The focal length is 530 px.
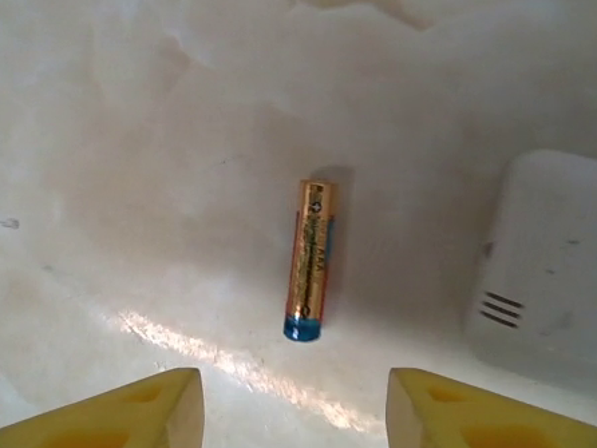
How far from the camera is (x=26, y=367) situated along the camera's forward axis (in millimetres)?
166

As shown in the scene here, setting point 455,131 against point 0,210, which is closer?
point 455,131

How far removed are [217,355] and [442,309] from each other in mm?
64

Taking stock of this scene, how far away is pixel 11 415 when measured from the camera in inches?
6.64

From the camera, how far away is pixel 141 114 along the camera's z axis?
0.15m

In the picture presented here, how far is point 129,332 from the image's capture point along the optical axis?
15.8cm

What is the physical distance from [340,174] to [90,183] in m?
0.07

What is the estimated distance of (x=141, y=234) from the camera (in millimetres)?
154

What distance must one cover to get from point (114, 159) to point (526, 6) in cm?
11.9

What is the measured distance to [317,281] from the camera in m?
0.14

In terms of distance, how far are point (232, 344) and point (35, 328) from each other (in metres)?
0.06

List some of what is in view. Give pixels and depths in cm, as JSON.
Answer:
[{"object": "orange-gold battery", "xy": [312, 260], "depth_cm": 13.9}, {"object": "table", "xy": [64, 30], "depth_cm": 15.2}, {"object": "back-up remote", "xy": [593, 270], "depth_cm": 11.6}]

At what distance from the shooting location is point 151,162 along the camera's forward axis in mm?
151

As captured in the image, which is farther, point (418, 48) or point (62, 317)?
point (62, 317)

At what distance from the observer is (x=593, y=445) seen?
0.07m

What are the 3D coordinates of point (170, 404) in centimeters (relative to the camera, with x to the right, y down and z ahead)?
(-1.8, 2.6, 7.7)

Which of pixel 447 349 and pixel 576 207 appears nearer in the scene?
pixel 576 207

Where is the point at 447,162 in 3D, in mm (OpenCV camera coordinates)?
(38, -16, 136)
